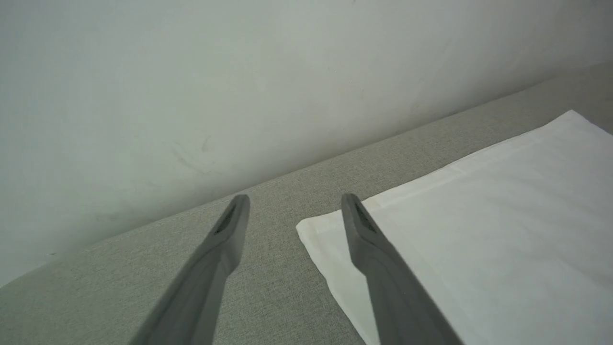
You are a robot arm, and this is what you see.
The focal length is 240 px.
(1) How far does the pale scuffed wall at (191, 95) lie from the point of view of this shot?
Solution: 23.9cm
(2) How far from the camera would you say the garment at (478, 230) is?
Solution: 22.1cm
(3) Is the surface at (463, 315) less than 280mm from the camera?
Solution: Yes
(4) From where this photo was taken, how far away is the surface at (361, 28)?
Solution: 25.4cm
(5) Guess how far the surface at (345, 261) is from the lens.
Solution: 21.5cm
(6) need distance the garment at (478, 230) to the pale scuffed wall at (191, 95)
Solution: 30.9cm
